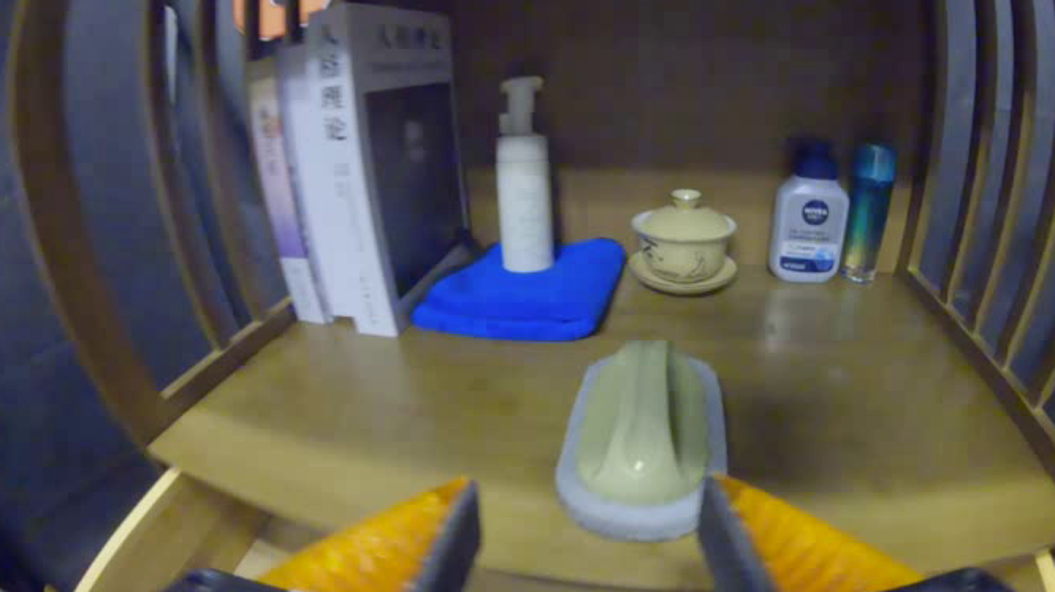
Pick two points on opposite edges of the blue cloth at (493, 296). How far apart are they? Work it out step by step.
Actual size ≈ 14.5 cm
Edges: (420, 302), (613, 287)
Apparent size = √((613 - 420)² + (302 - 287)²) = 194 px
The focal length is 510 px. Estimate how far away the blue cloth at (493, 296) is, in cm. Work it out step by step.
Distance = focal length · actual size / apparent size = 510 · 14.5 / 194 = 38.1 cm
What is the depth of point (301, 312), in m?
0.367
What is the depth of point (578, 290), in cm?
37.5
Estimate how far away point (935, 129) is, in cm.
33.6
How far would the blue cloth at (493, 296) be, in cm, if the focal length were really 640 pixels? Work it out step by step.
Distance = focal length · actual size / apparent size = 640 · 14.5 / 194 = 47.8 cm
